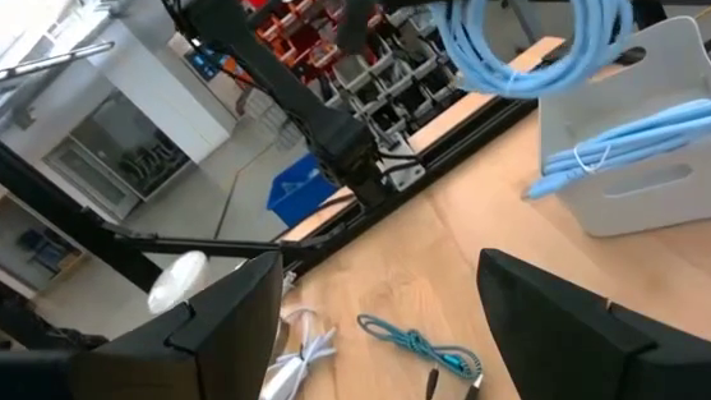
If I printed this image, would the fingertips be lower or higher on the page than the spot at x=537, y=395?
higher
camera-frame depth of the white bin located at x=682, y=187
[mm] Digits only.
289
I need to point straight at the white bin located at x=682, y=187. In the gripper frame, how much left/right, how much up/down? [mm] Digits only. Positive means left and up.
(-233, -40)
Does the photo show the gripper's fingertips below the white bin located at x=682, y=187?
yes
